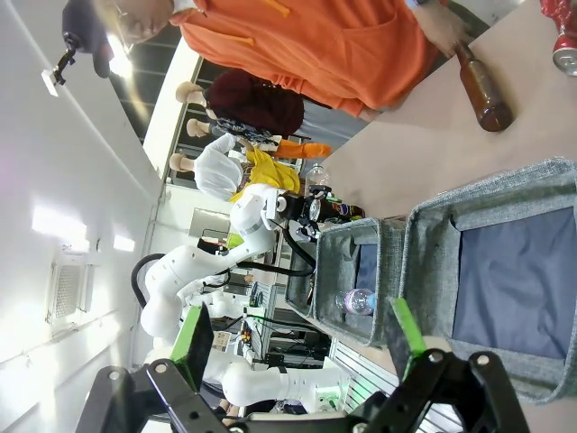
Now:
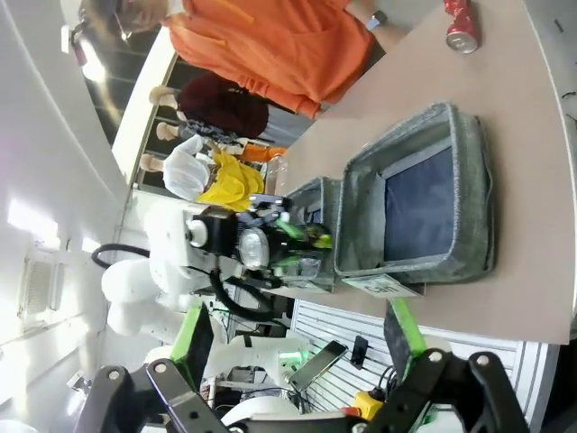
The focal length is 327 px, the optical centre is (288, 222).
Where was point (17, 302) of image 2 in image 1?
[45, 308]
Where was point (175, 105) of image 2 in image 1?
[204, 103]
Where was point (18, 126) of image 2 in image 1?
[38, 131]
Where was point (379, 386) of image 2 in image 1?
out of view
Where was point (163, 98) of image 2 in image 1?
[191, 96]
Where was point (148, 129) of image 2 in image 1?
[180, 122]
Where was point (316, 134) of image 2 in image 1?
[363, 147]
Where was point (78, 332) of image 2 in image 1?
[110, 330]
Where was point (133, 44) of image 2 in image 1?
[157, 39]
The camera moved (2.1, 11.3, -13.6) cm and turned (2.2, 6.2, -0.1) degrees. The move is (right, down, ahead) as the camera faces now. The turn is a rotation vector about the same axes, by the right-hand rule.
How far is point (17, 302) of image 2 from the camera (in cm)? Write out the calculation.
Same point in image 1: (45, 308)
Lens distortion: too large to triangulate
Depth: about 200.0 cm
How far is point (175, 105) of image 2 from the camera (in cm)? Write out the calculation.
Same point in image 1: (204, 103)
Lens distortion: too large to triangulate
Depth: about 214.8 cm
